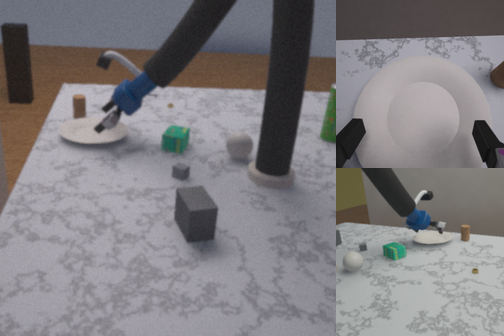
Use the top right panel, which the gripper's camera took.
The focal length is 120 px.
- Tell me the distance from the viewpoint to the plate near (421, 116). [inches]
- 5.9 inches.
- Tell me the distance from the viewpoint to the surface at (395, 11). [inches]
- 15.1 inches.
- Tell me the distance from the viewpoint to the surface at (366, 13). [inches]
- 15.3 inches.
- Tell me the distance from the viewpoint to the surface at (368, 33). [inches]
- 18.3 inches.
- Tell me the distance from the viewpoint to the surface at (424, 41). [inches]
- 7.7 inches.
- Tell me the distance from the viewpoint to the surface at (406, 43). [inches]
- 7.7 inches.
